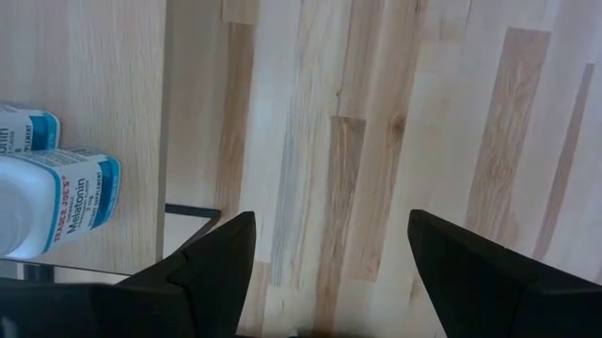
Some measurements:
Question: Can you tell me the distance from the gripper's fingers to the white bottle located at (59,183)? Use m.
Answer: 0.143 m

